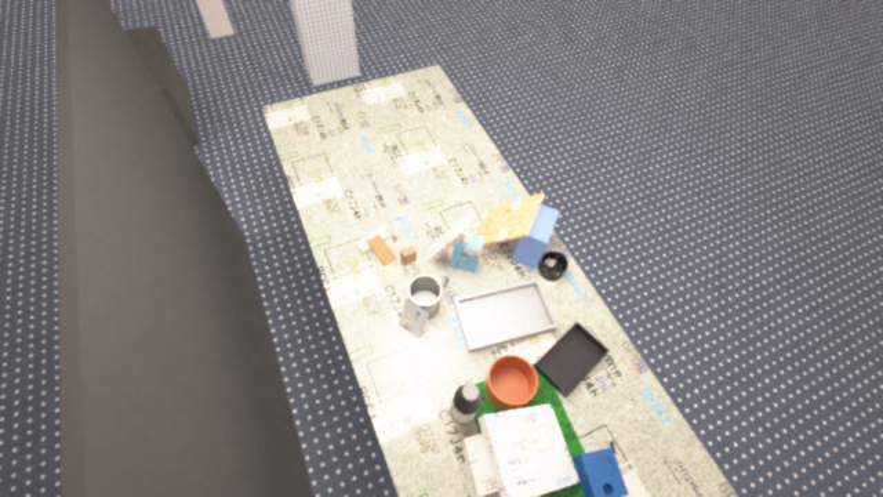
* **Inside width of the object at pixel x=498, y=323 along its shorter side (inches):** 4.7 inches
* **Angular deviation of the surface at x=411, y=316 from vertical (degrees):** 20 degrees
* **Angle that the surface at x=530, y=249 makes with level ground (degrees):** 90 degrees
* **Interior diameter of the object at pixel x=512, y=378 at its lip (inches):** 4.0 inches
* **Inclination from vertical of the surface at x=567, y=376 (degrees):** 89 degrees
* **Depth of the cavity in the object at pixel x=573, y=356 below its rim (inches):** 0.8 inches
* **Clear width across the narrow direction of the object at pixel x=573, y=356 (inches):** 3.6 inches
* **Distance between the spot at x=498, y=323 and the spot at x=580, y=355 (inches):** 8.1 inches
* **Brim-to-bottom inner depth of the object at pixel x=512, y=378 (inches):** 2.6 inches
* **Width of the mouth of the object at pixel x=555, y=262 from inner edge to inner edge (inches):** 2.7 inches
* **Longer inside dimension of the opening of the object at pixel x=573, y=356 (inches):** 5.9 inches
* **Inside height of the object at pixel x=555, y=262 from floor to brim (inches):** 1.6 inches
